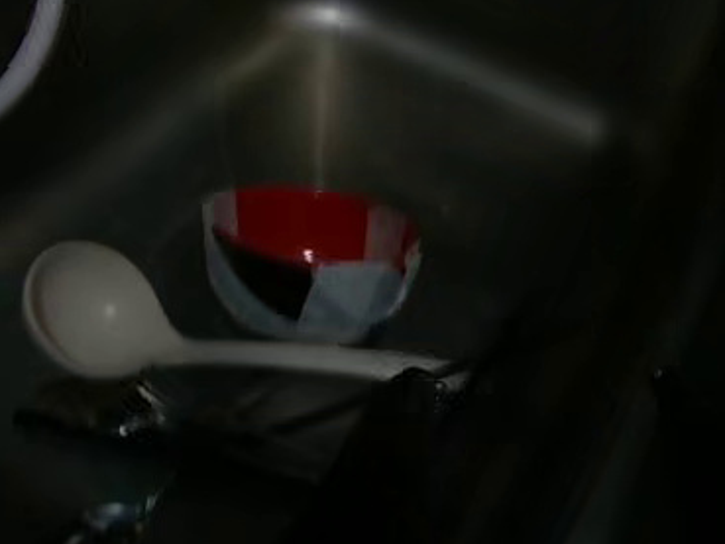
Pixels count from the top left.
Query: Please report the distance between the lens and the white ladle seen at (112, 319).
Options: 26.6 centimetres | 42.0 centimetres | 66.3 centimetres
Result: 42.0 centimetres
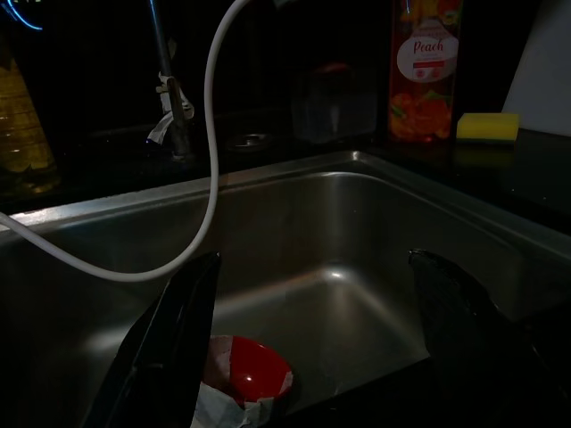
Query: Please report the distance between the lens and the point at (172, 188).
Options: 47.8 centimetres | 106.5 centimetres | 71.3 centimetres | 32.0 centimetres
Result: 47.8 centimetres
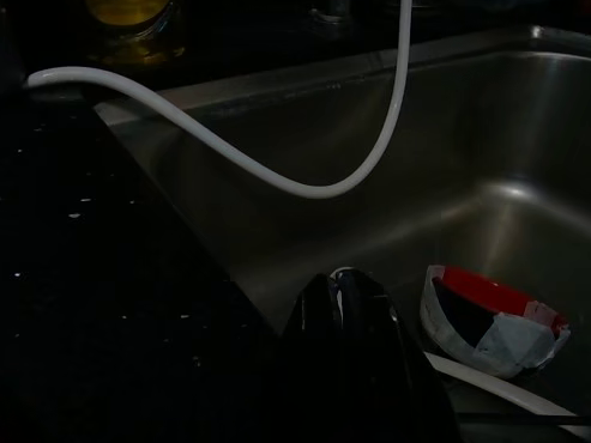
Query: Please report the distance between the lens and the bowl seen at (493, 322).
Options: 67.0 centimetres | 19.2 centimetres | 35.9 centimetres | 125.0 centimetres
Result: 35.9 centimetres
